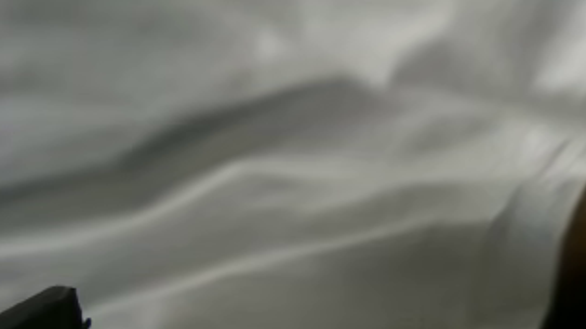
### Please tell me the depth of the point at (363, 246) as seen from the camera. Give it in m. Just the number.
0.226

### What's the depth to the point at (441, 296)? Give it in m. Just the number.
0.241

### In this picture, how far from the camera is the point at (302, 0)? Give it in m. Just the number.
0.166

